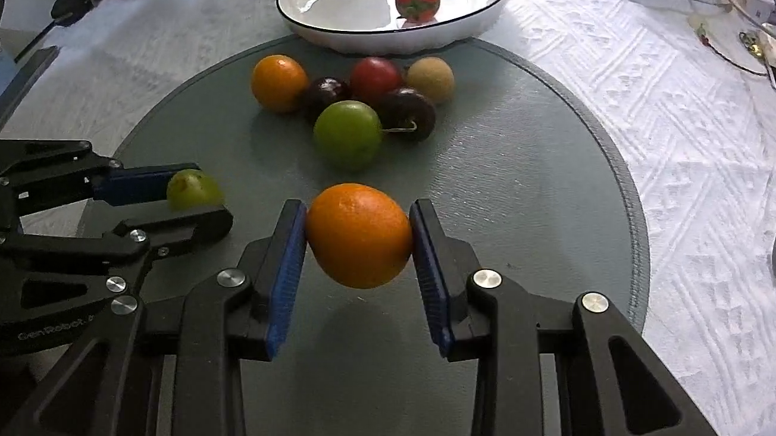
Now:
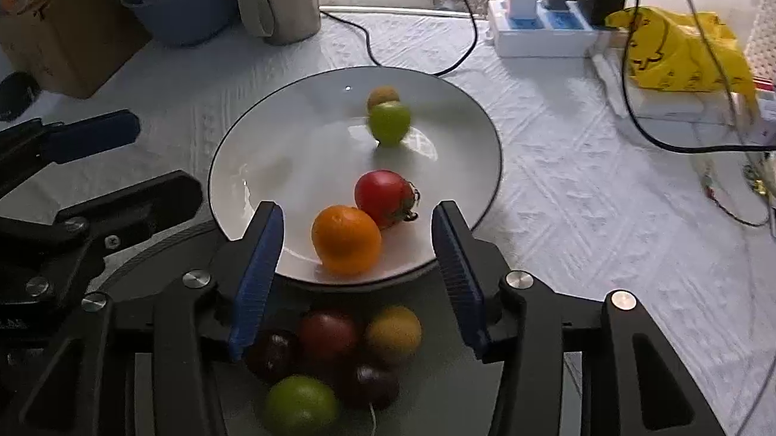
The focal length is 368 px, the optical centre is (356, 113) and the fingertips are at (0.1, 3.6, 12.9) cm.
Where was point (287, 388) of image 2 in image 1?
[334, 109]
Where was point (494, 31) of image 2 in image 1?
out of view
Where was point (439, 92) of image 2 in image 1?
out of view
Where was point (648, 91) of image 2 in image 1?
out of view
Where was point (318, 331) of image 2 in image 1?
[365, 69]
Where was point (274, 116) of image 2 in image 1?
out of view
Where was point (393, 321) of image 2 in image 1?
[428, 67]
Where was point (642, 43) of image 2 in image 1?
out of view
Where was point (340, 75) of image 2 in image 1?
out of view
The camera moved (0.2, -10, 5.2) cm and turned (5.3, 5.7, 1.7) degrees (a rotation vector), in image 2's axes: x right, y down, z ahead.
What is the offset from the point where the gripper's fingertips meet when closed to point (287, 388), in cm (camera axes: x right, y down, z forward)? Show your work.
Same point in image 1: (334, 109)
Lens distortion: too large to triangulate
Estimated depth ~ 11.8 cm
Right of the camera ~ -2.8 cm
Down from the camera ~ 11.4 cm
From the fingertips = (right, down, depth) - fingertips = (-2.8, 11.4, 11.8) - (0.1, 3.6, 12.9) = (-2.9, 7.8, -1.1) cm
Would closing now pinch that exact spot? no
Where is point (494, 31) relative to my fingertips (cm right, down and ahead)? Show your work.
Same point in image 1: out of view, so can't triangulate
Estimated depth ~ 32.1 cm
Right of the camera ~ 12.9 cm
Down from the camera ~ -7.6 cm
From the fingertips = (right, down, depth) - fingertips = (12.9, -7.6, 32.1) - (0.1, 3.6, 12.9) = (12.8, -11.2, 19.2) cm
Would closing now pinch that exact spot? no
